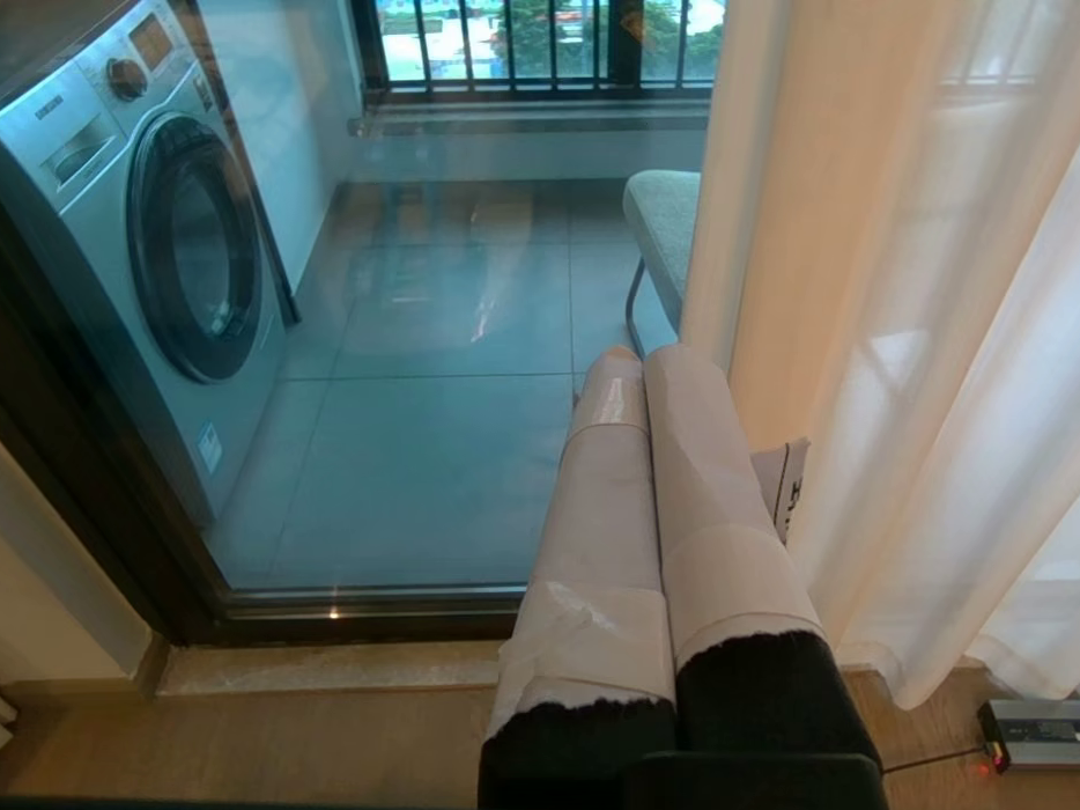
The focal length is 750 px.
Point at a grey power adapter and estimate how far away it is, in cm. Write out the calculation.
Pixel: (1065, 735)
Endpoints: (1063, 700), (1064, 769)
Apparent size = √((1064 − 1063)² + (769 − 700)²) = 69 px
Real size ≈ 10.6 cm
Depth = focal length × real size ÷ apparent size = 750 × 10.6 ÷ 69 = 115.2 cm
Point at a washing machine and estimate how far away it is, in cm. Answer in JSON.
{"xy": [154, 242], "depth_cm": 79.0}
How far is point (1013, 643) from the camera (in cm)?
122.9
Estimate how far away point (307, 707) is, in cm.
123.8
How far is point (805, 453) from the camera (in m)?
0.76
